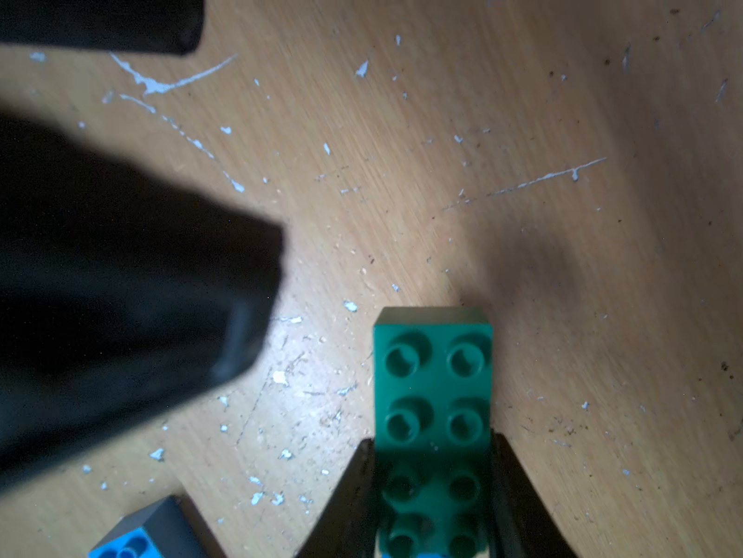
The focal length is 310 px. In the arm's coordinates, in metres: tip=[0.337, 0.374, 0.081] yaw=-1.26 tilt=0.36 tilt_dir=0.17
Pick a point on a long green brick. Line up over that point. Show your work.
Long green brick: at (433, 381)
Where the gripper would land: (421, 455)
Offset right in the picture ~ 0.003 m
Offset up in the picture ~ 0.028 m
Picture right, in the arm's axes = (cos(yaw), sin(yaw)) = (cos(-1.26), sin(-1.26)) = (0.306, -0.952)
Picture up, in the arm's axes = (-sin(yaw), cos(yaw)) = (0.952, 0.306)
Move = offset right * picture right + offset up * picture up = 0.003 * (0.306, -0.952) + 0.028 * (0.952, 0.306) = (0.028, 0.006) m
Target = tip + move = (0.337, 0.374) + (0.028, 0.006) = (0.365, 0.380) m
Length of the move = sqrt(0.028**2 + 0.006**2) = 0.029 m
Already lined up (within 0.02 m)? 0.029 >= 0.02, so no
